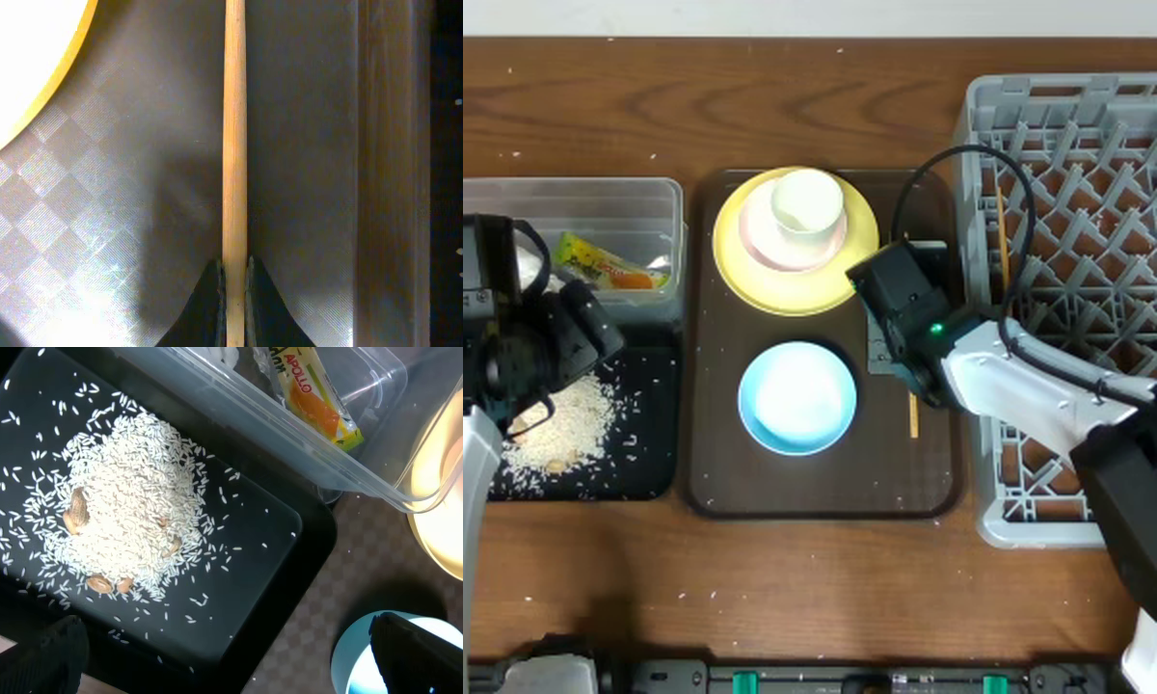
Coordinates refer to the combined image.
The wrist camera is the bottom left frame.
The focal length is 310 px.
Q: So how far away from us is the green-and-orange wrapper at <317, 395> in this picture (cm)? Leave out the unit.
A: 24.1
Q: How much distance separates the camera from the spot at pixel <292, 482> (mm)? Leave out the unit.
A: 245
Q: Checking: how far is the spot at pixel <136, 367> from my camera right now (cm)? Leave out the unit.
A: 21.5
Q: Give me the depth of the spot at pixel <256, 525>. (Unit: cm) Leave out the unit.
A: 26.0
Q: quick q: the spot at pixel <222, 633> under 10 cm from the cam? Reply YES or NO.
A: NO
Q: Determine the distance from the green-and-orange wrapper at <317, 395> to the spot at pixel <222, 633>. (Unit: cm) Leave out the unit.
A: 20.6
